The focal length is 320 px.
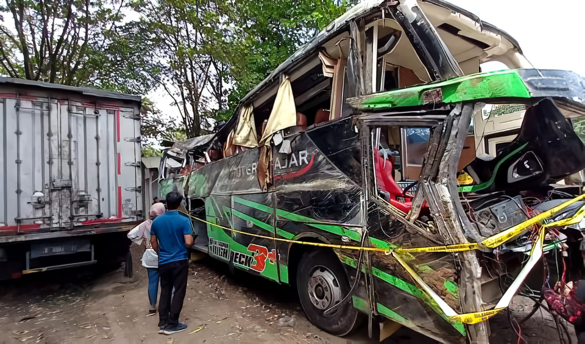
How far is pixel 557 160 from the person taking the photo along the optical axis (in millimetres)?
3381

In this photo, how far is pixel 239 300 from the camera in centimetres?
525

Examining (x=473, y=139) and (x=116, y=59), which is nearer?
(x=473, y=139)

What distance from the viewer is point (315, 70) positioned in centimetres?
434

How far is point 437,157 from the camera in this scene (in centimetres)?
270

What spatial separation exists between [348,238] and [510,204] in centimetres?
149

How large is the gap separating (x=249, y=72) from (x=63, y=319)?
30.9 ft

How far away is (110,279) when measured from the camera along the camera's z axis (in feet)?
21.7

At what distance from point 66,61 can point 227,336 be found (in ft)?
42.8

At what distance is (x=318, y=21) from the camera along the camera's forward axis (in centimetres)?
932

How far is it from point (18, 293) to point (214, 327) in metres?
4.26

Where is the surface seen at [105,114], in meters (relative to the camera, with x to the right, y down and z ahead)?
(-3.49, -1.06, 6.04)

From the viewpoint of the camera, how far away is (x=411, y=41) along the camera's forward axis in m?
3.14

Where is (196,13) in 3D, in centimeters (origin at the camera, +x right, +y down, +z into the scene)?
(-380, -628, 1280)

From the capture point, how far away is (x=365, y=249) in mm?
3148

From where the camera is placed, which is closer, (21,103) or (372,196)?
(372,196)

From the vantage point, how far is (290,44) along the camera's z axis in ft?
40.2

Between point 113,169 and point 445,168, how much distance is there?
5718 millimetres

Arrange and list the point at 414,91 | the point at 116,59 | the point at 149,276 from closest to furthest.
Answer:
the point at 414,91 < the point at 149,276 < the point at 116,59

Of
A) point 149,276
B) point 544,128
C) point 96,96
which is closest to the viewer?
point 544,128

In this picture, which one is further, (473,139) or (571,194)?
(473,139)

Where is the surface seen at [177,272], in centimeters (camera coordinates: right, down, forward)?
(-142, 124, 400)

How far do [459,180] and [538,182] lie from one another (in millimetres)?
1998
